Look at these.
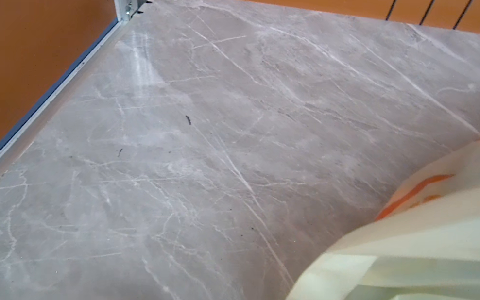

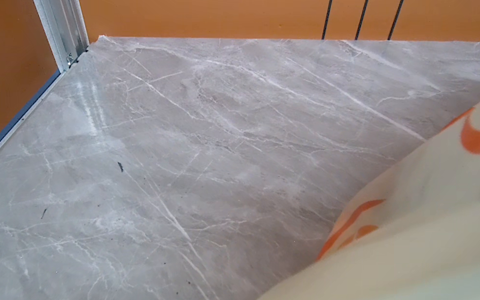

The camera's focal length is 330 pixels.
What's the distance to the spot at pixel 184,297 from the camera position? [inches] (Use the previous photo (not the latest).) 7 inches.
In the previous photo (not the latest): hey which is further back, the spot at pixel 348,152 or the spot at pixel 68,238 The spot at pixel 348,152.
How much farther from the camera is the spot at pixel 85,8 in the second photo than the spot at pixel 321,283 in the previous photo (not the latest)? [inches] 12 inches.
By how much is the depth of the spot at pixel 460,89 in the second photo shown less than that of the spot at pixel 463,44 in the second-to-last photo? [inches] 3 inches.
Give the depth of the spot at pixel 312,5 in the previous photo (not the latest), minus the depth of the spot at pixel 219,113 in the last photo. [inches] 6 inches.
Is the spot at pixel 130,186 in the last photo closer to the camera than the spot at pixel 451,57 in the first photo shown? Yes.
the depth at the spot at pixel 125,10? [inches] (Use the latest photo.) 17 inches.
